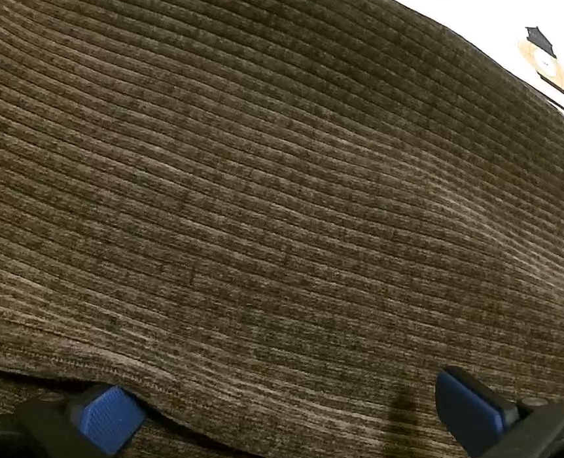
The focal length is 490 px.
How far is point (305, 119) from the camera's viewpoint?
0.209 metres

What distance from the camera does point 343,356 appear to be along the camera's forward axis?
6.74 inches

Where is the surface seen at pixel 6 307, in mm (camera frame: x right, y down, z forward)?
(-87, 24, 134)

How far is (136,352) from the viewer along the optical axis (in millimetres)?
146

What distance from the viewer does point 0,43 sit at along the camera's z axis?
0.168 meters

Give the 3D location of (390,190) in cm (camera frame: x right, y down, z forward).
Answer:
(4.7, -1.7, 20.6)

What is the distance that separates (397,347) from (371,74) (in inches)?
4.89

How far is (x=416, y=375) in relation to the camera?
0.177 metres

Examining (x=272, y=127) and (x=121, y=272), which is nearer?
(x=121, y=272)

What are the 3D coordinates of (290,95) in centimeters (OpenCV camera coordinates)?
(0.3, -5.9, 21.0)

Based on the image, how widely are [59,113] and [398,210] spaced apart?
0.470 ft

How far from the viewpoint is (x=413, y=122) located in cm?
22.6

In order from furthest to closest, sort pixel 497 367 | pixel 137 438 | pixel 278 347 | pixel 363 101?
pixel 363 101, pixel 497 367, pixel 278 347, pixel 137 438

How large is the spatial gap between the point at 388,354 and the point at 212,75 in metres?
0.135

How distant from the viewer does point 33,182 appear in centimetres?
15.6

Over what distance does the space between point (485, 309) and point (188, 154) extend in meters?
0.139

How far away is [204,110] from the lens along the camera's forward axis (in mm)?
194

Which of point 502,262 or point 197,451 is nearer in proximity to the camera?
point 197,451

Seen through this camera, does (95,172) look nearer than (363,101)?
Yes

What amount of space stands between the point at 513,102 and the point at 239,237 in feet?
0.533

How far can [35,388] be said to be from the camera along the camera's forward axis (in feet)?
0.439

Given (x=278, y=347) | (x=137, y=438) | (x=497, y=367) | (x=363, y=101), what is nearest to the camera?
(x=137, y=438)

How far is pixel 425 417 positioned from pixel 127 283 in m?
0.119
